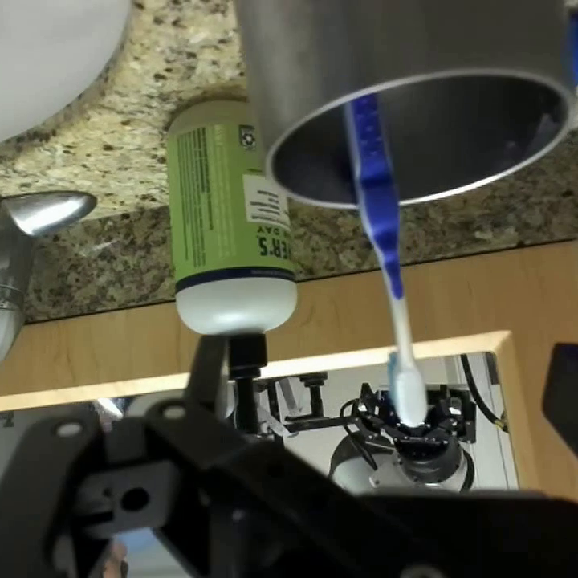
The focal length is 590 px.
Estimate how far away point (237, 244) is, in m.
0.31
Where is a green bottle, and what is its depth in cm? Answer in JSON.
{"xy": [216, 209], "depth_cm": 31.0}
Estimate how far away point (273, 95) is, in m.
0.15
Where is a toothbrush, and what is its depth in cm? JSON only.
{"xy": [378, 205], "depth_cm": 18.5}
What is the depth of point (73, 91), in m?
0.33
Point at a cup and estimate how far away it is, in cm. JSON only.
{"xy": [453, 32], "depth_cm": 12.4}
